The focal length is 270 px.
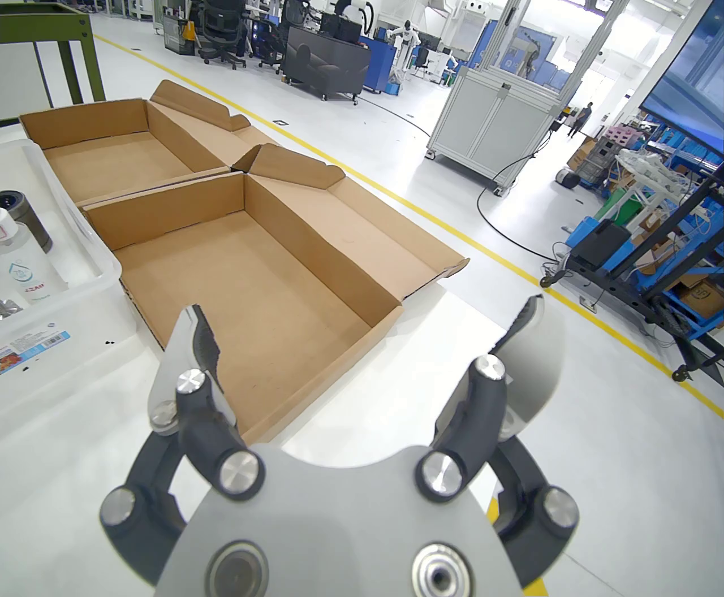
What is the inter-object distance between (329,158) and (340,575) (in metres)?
2.417

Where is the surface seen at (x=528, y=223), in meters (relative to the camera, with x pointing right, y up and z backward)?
(1.607, 0.603, -2.423)

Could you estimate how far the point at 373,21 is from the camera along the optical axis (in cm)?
323.6

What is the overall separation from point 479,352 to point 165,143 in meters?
0.699

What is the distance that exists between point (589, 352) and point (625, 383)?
9.16 inches

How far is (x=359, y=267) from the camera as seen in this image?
34.9 centimetres

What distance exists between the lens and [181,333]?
0.098 m

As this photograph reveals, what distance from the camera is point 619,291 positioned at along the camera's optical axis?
1.784 m

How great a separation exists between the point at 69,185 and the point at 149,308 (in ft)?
0.989

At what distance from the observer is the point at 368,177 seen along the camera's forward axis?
2135 mm

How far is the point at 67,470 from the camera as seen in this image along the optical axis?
201 millimetres

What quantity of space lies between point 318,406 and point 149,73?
12.305ft

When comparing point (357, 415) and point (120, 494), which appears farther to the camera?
point (357, 415)

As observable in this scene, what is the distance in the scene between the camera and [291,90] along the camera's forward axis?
3314 millimetres

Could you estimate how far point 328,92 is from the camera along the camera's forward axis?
3.349 metres

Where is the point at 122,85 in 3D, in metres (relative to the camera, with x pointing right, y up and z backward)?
(-1.995, 1.755, -2.150)

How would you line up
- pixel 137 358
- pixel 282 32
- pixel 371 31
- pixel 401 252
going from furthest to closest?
pixel 371 31, pixel 282 32, pixel 401 252, pixel 137 358

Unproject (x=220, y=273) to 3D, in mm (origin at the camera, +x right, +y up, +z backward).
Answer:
(-183, 21, -369)

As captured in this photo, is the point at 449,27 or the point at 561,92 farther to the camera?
the point at 449,27

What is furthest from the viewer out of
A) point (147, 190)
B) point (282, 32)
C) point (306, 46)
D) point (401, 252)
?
point (282, 32)

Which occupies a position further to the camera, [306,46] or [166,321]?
[306,46]

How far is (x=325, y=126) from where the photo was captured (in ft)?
8.873

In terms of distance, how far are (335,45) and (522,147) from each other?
2434 millimetres
